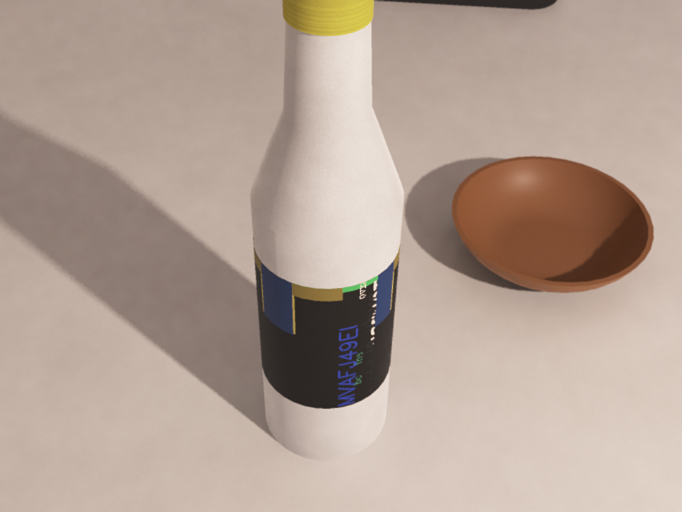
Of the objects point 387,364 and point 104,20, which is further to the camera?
point 104,20

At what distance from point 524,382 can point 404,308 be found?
78 mm

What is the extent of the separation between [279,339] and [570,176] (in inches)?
10.15

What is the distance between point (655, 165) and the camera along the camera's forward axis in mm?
589

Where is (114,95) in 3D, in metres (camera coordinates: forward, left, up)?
(0.641, 0.165, 0.117)

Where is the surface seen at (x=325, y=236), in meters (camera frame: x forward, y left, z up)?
(0.321, 0.006, 0.007)

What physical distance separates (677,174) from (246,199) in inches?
11.17

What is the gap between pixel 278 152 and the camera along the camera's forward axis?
0.317 m

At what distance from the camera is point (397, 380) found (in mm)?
452

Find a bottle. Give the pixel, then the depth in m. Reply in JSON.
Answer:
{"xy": [327, 239], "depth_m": 0.321}

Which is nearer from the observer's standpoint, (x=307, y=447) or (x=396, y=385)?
(x=307, y=447)

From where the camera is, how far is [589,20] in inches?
28.90

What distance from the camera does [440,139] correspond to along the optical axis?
0.607m

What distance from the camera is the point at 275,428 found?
0.418 metres

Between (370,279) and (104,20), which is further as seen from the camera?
(104,20)

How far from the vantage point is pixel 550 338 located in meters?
0.474

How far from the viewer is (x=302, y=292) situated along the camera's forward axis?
341 millimetres

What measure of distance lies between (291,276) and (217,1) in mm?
476
